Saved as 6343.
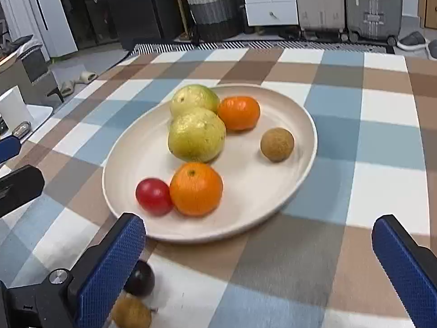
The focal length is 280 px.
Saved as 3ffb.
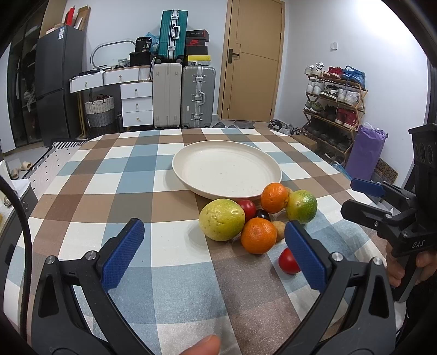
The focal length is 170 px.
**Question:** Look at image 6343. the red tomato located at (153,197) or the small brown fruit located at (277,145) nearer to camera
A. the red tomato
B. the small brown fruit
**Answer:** A

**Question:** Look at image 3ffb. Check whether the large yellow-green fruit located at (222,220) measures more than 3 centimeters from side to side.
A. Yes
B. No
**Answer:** A

